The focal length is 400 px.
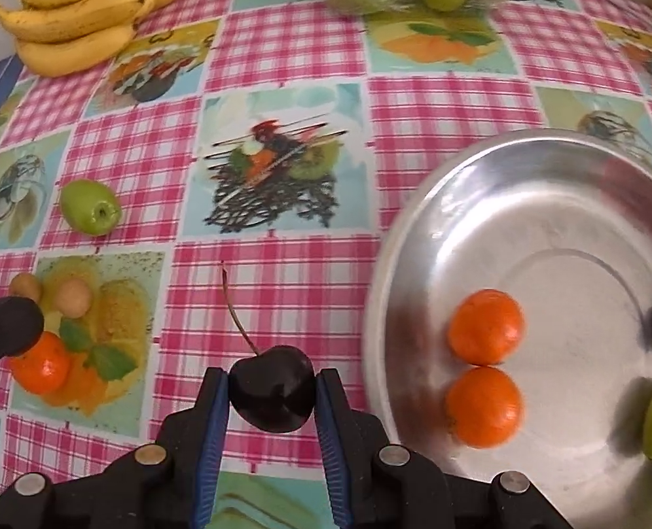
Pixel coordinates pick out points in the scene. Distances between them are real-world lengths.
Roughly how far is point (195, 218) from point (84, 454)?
166 mm

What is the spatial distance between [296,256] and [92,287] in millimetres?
137

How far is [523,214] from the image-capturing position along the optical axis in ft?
0.71

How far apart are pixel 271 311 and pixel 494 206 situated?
139 mm

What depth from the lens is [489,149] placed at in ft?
0.65

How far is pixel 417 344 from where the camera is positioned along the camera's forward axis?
0.631 feet

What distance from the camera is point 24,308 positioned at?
5.37 inches

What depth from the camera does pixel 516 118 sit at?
0.803 feet

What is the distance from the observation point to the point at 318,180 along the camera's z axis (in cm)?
24.2

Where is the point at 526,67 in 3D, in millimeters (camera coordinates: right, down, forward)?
(162, -152, 260)

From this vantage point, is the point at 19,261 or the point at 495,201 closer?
the point at 495,201

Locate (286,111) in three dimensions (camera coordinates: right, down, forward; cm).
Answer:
(-2.5, -10.7, 26.5)

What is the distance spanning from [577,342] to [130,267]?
27.1cm

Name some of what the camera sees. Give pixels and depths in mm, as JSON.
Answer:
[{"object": "steel plate", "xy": [554, 180], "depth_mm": 213}, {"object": "stemmed cherry", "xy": [273, 397], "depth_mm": 112}, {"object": "orange", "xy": [44, 366], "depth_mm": 186}, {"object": "cloth", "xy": [292, 68], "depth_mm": 281}]

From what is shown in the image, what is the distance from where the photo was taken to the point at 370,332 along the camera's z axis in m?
0.17

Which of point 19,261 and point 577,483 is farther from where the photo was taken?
point 19,261

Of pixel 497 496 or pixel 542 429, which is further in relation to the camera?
pixel 542 429

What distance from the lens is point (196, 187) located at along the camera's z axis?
252mm
